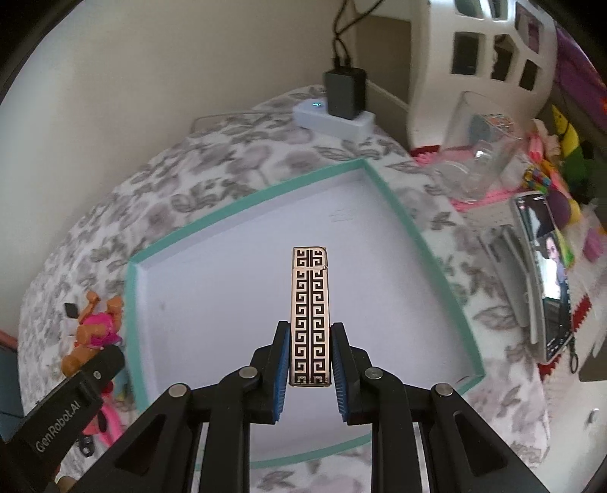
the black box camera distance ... 206 millimetres
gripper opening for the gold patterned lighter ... 19 millimetres
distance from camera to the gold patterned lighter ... 100 millimetres
